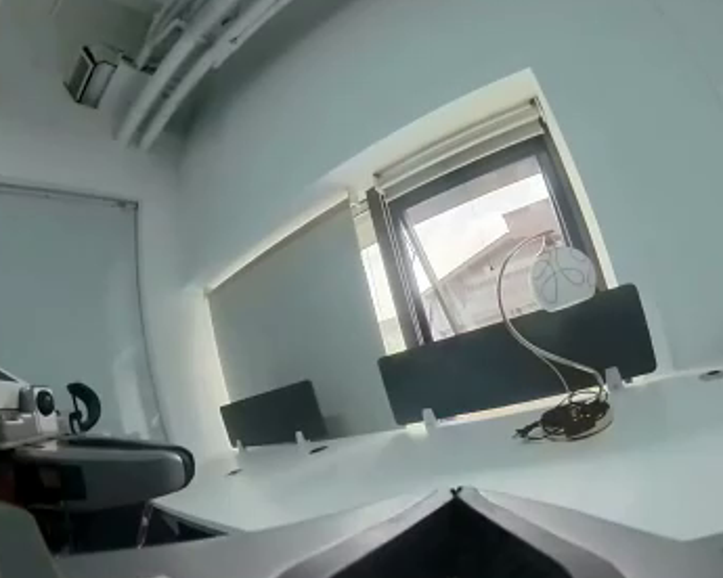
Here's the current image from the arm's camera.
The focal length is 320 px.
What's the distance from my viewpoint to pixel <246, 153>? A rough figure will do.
1.7 metres
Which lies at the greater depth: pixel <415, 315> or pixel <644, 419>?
pixel <415, 315>
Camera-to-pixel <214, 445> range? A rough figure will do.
1.8 metres
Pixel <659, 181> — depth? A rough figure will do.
0.6 metres
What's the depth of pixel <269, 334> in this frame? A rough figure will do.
1.7 metres
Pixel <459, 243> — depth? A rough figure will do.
1.3 metres
